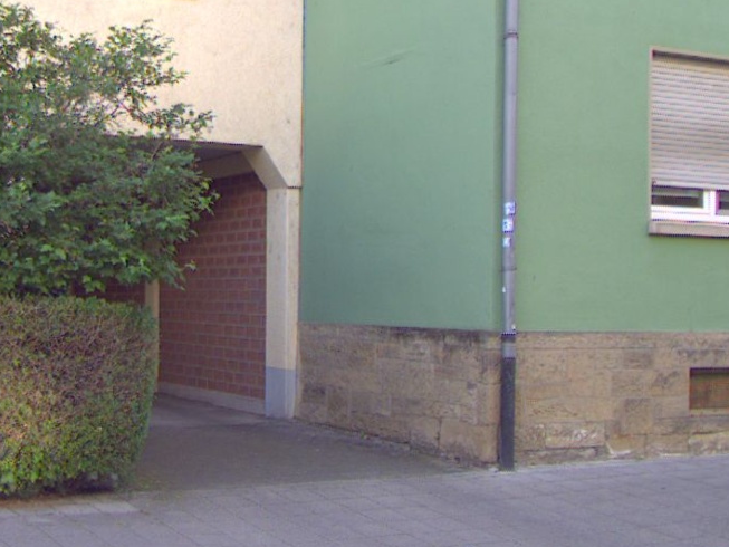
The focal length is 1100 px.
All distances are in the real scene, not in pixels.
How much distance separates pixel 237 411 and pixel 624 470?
422 centimetres

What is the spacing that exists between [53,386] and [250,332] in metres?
5.67

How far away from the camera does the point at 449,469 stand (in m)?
9.39

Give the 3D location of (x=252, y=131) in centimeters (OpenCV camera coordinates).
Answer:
(-122, -148, 1197)

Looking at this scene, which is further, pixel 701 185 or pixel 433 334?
pixel 701 185

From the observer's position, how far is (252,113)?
12.0 meters

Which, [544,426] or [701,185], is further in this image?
[701,185]

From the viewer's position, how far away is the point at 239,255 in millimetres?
12969

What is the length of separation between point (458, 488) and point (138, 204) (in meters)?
3.26

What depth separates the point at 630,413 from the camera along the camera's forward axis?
1090 centimetres

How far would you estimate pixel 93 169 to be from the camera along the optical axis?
7445 millimetres

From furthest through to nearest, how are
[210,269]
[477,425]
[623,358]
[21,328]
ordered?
[210,269]
[623,358]
[477,425]
[21,328]

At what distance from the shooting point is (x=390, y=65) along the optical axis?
10960 millimetres

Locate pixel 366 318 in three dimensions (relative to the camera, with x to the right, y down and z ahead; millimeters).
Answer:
(-19, 435, 11200)

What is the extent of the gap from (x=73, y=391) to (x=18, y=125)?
5.87ft

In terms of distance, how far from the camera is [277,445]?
9891 mm

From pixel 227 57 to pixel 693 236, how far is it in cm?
485

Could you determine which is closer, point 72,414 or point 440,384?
point 72,414

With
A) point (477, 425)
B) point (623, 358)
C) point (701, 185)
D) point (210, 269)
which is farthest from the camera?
point (210, 269)

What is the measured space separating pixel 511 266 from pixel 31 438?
4698 mm

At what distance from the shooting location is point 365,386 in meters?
11.2

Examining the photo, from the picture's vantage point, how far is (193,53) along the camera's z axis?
38.0ft

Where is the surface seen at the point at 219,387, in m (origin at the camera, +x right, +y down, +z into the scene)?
(-1.75, 1.33, 13.30)
